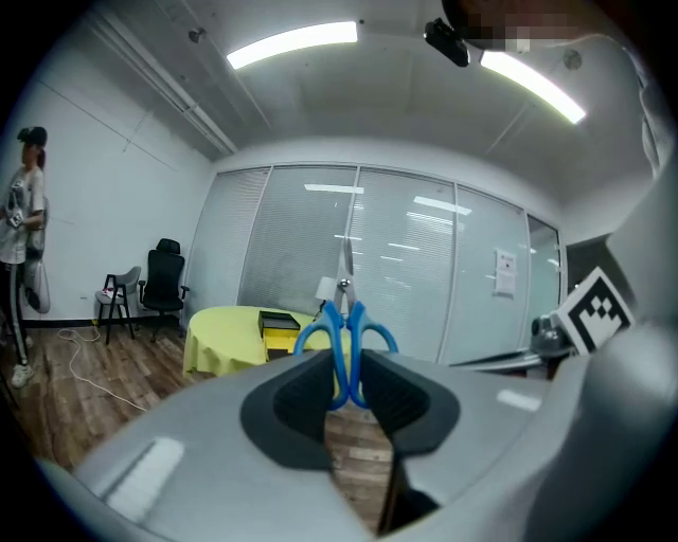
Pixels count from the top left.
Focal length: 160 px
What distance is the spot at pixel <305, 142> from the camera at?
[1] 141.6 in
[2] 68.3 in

2

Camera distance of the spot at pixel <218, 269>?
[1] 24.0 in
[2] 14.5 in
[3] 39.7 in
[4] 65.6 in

4

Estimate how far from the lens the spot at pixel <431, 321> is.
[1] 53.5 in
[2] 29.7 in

1

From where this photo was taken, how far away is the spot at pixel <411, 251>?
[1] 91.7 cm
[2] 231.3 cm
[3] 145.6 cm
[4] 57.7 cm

3

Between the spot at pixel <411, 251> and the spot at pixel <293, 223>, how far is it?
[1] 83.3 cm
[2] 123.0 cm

2

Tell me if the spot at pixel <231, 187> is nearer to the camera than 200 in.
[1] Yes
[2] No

1

